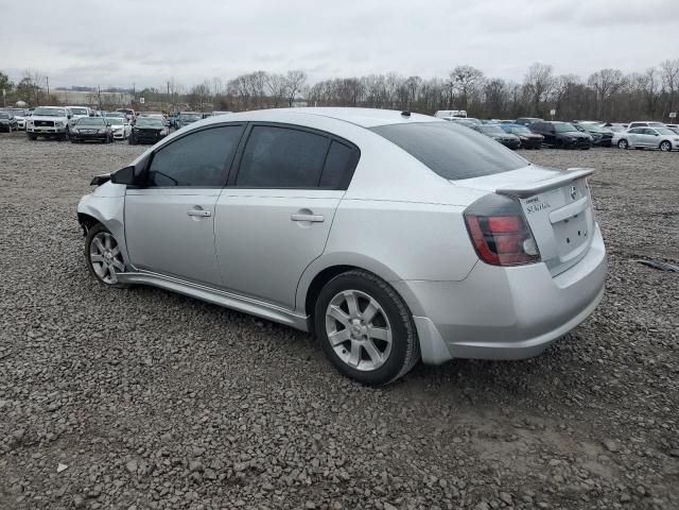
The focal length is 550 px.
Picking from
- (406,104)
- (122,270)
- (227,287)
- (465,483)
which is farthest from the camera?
(406,104)

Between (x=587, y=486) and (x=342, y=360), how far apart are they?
4.93 feet

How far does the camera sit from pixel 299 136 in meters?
3.66

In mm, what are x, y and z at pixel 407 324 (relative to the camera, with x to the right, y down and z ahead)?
(387, 393, 3104)

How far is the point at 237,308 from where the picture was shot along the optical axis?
13.0 feet

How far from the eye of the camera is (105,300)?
482cm

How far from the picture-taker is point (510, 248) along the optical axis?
2.82 metres

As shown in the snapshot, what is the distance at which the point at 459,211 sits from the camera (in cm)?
287

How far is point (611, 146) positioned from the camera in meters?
34.4

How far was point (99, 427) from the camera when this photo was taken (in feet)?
9.83

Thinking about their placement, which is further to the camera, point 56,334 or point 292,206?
point 56,334

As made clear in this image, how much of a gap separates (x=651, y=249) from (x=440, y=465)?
5.49m

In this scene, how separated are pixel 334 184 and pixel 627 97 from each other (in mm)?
80675

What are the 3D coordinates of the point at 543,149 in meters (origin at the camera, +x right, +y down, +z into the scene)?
(11.87, -6.13, 31.92)

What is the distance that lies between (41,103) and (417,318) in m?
78.8

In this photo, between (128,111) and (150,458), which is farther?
(128,111)

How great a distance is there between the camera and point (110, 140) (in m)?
29.5

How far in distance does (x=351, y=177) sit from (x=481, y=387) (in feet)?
5.02

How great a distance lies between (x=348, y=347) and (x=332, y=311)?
0.26 m

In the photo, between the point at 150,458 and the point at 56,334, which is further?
the point at 56,334

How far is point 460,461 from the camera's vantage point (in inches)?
108

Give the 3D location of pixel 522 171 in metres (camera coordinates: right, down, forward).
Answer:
(1.18, -0.54, 3.56)

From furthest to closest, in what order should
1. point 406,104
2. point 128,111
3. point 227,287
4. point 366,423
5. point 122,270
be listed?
point 406,104, point 128,111, point 122,270, point 227,287, point 366,423
